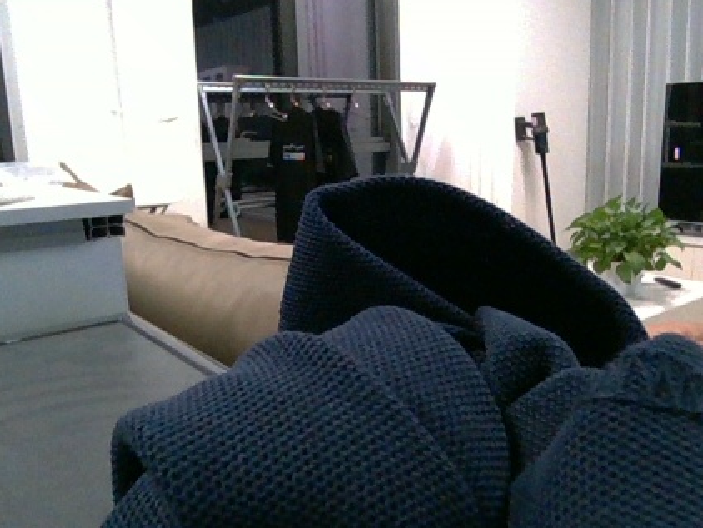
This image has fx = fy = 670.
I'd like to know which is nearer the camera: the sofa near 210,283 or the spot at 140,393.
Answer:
the spot at 140,393
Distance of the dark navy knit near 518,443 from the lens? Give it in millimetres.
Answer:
81 mm
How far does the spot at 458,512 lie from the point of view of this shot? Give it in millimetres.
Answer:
63 mm
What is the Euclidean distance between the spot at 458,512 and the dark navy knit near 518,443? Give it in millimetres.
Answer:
21 mm
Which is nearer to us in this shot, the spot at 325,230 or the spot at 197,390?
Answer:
the spot at 197,390
